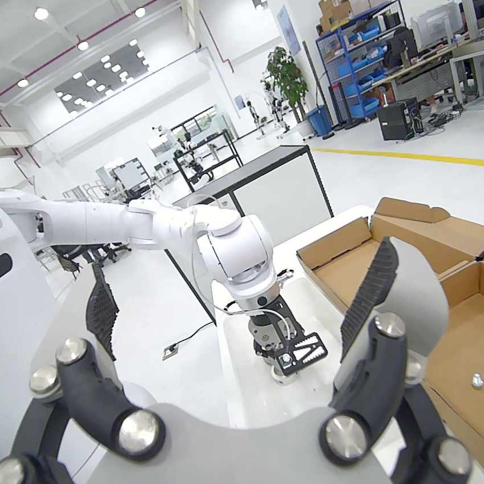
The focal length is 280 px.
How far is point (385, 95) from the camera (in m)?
4.055
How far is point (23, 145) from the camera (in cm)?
603.1
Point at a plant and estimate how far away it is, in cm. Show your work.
Location: (286, 75)
Edges: (278, 90), (302, 76)
Size in pixels = sqrt((302 - 278)^2 + (90 - 76)^2) = 28 px
True size ≈ 49.3 cm
Distance from the camera = focal length * true size / size in pixels = 280 * 49.3 / 28 = 493.0 cm
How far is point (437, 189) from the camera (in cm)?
212.7
